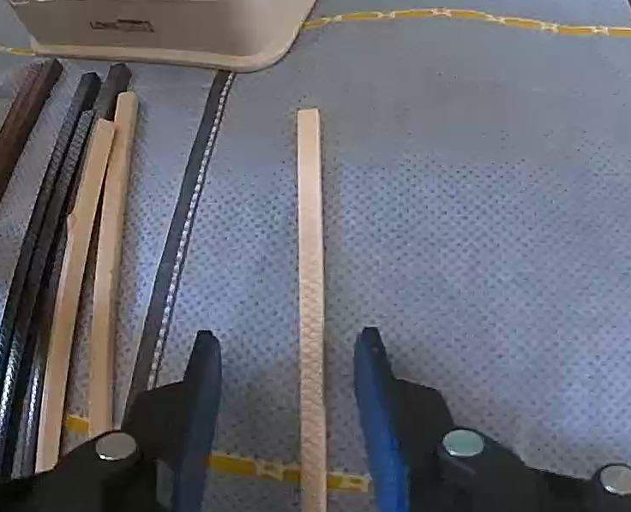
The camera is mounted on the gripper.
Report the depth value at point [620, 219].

Somewhere near 130 mm.

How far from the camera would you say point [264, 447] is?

I'd estimate 121 mm.

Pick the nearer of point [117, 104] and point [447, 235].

That's point [447, 235].

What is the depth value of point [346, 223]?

145 mm from the camera.

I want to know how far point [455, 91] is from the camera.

The camera is 158 mm from point [455, 91].

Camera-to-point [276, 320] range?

Approximately 136 mm.

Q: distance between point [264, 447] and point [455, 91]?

It comes to 119 mm.

